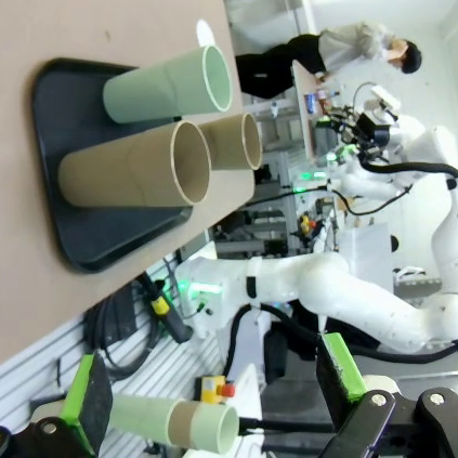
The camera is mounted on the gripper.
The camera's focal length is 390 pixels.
The distance from the mint cup at (191, 83) to the tan cup at (153, 168) is fourteen centimetres.
From the camera's viewpoint, the farther of the tan cup at (153, 168) and the black tray is the black tray.
The estimate for the length of the tan cup at (153, 168) is seventeen centimetres.
At full length, the mint cup at (191, 83) measures close to seventeen centimetres.
